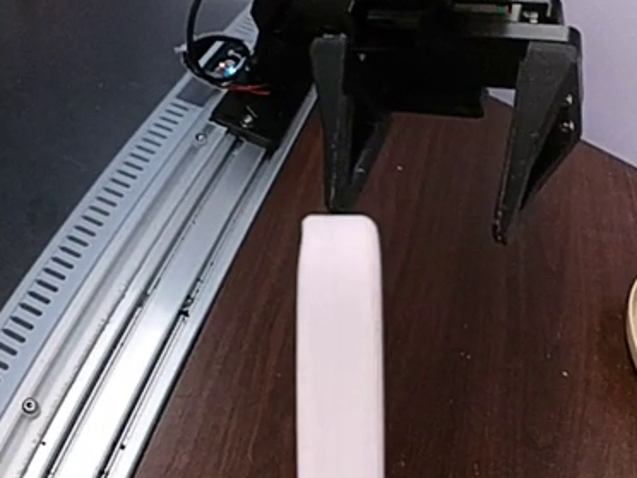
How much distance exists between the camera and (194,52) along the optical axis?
0.570 m

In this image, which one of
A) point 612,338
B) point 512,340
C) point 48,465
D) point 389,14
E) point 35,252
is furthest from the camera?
point 612,338

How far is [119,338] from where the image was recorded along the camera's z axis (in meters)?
0.370

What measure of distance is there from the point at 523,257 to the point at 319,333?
1.595ft

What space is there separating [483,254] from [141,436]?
0.331m

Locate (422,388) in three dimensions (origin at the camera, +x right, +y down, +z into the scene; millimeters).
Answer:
(75, 109, 409)

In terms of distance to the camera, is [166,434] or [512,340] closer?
[166,434]

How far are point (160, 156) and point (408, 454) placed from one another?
0.307m

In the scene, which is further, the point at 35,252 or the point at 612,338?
the point at 612,338

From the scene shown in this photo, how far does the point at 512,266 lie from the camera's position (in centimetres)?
51.2

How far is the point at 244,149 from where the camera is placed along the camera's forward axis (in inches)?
20.03

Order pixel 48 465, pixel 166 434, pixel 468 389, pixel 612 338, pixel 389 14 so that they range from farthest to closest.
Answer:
pixel 612 338
pixel 468 389
pixel 166 434
pixel 48 465
pixel 389 14

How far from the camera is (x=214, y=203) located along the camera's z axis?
1.517 feet

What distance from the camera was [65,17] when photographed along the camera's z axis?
1.828 ft

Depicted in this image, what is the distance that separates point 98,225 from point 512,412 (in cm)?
34.4

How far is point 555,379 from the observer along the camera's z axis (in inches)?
17.49

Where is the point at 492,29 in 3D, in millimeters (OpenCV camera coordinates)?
(70, -84, 217)

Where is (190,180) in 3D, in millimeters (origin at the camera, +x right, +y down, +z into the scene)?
(-105, -47, 470)

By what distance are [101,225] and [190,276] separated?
0.262 feet

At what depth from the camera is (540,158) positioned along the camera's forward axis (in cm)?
23.5

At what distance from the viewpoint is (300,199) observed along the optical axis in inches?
19.39

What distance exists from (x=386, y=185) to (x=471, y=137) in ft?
0.496

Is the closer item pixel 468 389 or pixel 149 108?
pixel 468 389
